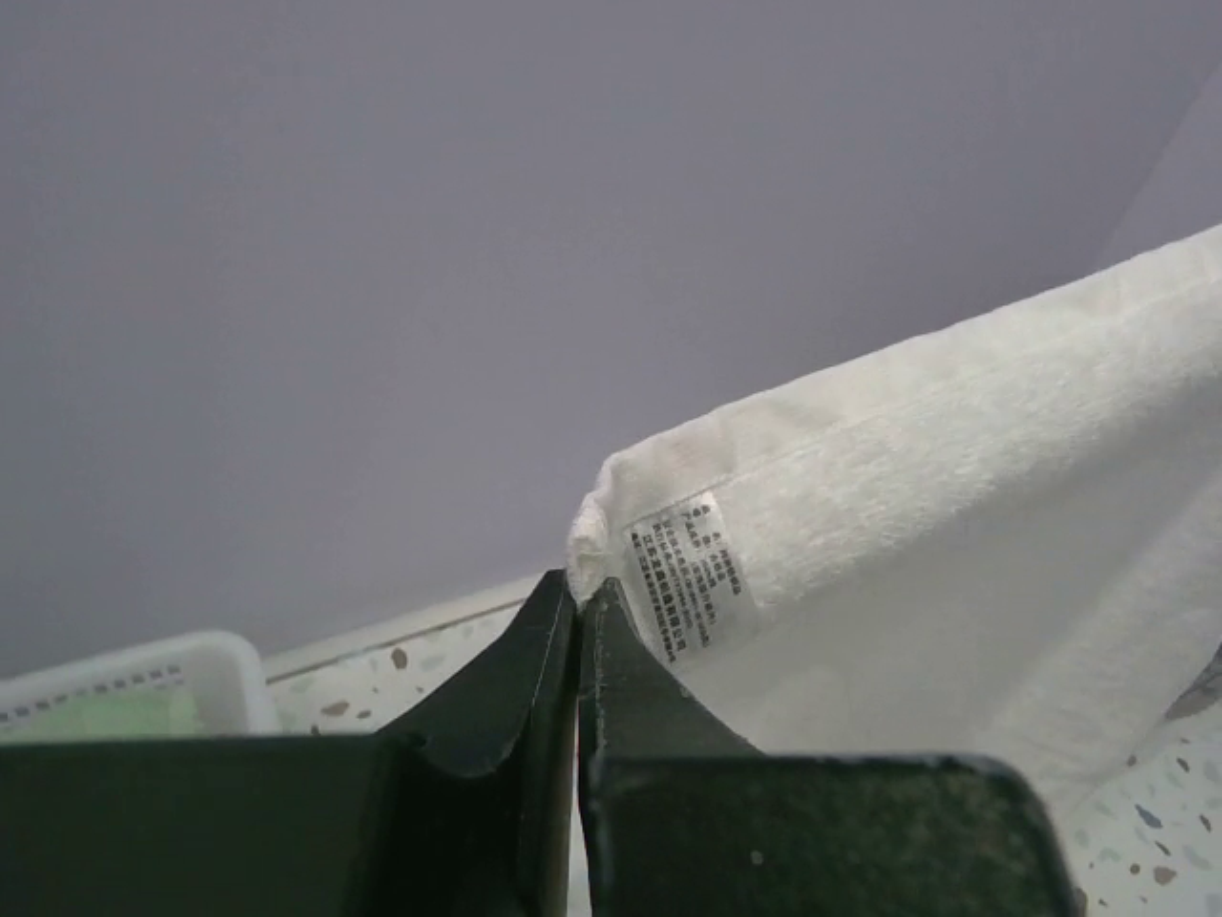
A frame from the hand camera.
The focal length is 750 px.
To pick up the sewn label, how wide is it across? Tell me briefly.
About 0.9 inches, judging by the image.
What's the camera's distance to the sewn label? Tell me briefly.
Roughly 6.4 inches from the viewpoint.
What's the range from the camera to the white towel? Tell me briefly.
Close to 7.7 inches.
